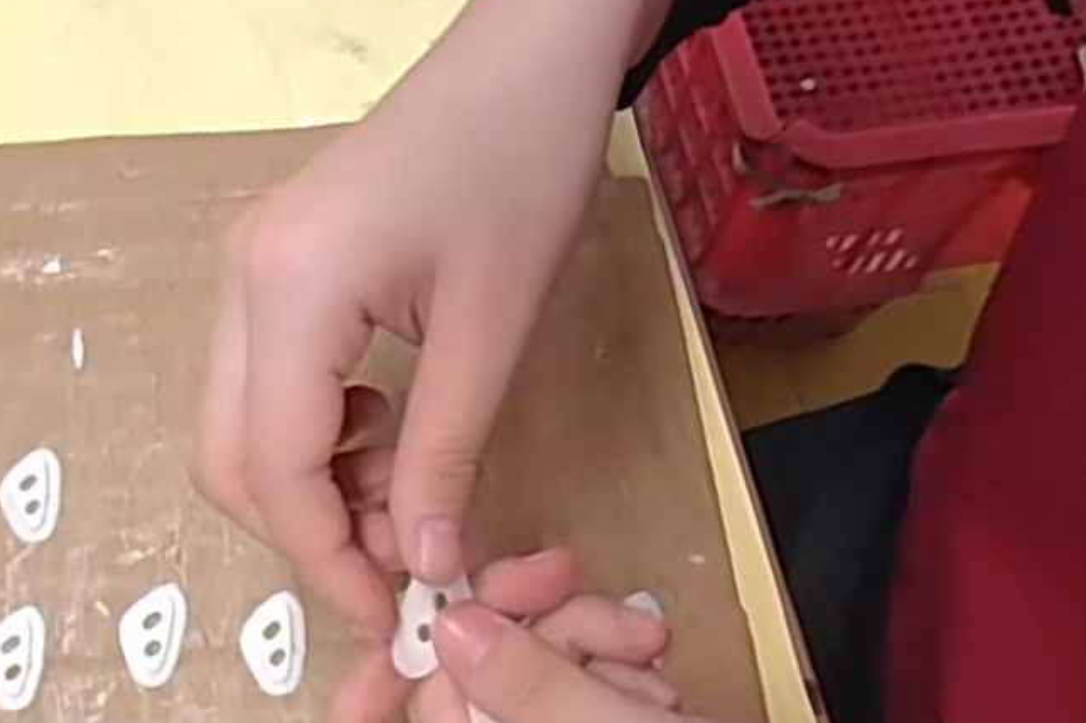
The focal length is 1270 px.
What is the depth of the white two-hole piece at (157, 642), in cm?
33.4
